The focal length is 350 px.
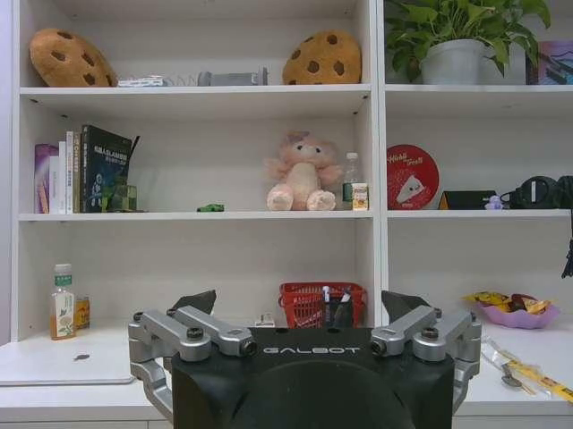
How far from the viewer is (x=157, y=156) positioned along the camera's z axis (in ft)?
3.887

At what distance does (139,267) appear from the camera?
117.8 cm

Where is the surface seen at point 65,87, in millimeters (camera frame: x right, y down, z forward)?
(-613, -372, 981)

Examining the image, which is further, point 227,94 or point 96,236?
point 96,236

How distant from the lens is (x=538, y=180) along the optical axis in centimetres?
99.3

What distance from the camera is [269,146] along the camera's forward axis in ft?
3.887

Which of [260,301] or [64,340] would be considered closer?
[64,340]

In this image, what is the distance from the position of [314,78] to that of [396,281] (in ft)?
2.333

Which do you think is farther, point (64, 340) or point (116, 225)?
point (116, 225)

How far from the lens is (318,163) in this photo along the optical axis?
1078 millimetres

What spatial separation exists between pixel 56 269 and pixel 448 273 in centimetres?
120.6

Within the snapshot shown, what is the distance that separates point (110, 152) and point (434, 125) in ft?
3.497

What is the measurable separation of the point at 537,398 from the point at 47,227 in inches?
50.37

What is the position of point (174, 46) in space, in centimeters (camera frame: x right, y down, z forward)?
(-37.2, -59.4, 119.5)

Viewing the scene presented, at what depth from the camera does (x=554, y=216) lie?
3.111 ft

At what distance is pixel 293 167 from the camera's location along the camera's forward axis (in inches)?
42.67

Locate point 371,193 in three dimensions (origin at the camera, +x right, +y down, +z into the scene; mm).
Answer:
(246, -69, 973)

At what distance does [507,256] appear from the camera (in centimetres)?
117.7

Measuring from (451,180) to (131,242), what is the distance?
3.626 feet

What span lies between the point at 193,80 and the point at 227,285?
696mm

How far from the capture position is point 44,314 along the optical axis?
1039 mm
